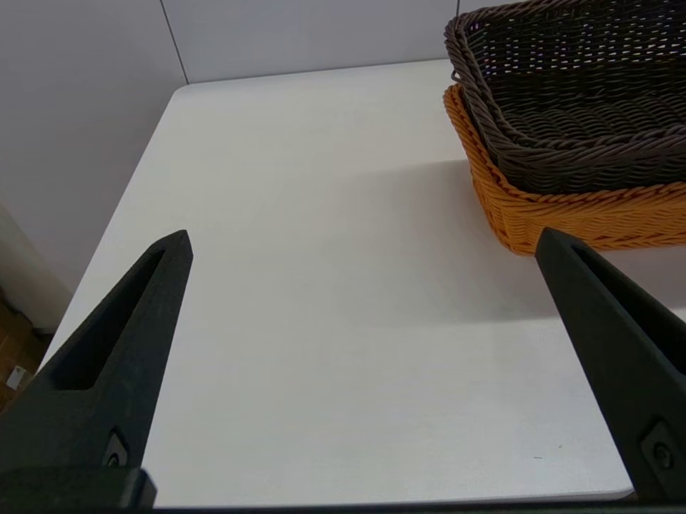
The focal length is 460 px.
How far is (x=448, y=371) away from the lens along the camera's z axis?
32.0 cm

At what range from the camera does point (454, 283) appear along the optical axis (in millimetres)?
376

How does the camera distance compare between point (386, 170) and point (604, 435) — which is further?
point (386, 170)

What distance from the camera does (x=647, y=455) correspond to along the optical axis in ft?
0.26

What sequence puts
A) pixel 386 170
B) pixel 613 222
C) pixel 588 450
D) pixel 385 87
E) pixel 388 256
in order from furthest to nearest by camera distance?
pixel 385 87 → pixel 386 170 → pixel 388 256 → pixel 613 222 → pixel 588 450

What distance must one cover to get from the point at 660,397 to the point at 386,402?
0.795 feet

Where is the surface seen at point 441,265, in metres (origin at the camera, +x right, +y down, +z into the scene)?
(0.083, 0.007, 0.391)

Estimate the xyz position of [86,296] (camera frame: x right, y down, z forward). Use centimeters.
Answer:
(-21.9, 3.4, 38.7)

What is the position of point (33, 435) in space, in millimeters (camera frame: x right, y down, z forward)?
(-43, 25, 62)

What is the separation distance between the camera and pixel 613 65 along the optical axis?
46.2 cm

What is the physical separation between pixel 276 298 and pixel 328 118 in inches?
11.53

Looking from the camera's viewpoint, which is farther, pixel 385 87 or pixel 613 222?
pixel 385 87

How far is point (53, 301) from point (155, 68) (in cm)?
60.8

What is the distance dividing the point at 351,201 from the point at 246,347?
0.612 feet

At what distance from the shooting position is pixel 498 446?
0.924ft

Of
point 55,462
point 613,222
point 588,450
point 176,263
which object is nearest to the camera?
point 55,462

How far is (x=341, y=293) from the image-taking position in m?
0.38

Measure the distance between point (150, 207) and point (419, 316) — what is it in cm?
29.8

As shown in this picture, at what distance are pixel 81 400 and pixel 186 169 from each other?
0.48 meters

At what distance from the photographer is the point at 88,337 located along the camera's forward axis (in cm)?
8.0

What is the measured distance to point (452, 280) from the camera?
37.9cm

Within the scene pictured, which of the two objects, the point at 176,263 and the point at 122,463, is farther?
the point at 176,263

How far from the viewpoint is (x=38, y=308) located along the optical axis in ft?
3.27
